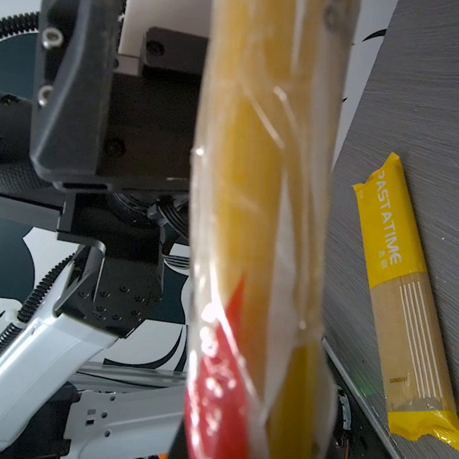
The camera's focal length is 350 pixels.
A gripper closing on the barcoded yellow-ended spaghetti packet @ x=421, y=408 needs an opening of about 7.3cm.
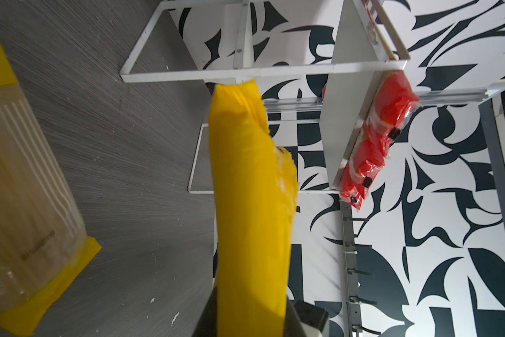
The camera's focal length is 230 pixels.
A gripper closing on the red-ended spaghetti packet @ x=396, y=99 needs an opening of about 4.4cm.
